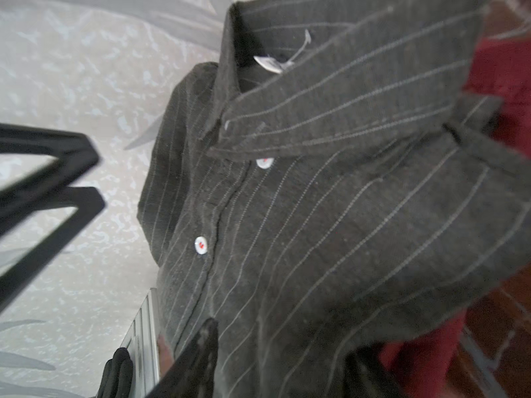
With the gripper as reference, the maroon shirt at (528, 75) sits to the right.
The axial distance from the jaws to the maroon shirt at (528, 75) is 27 millimeters.
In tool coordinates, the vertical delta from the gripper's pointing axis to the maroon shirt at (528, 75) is 89 millimeters up.
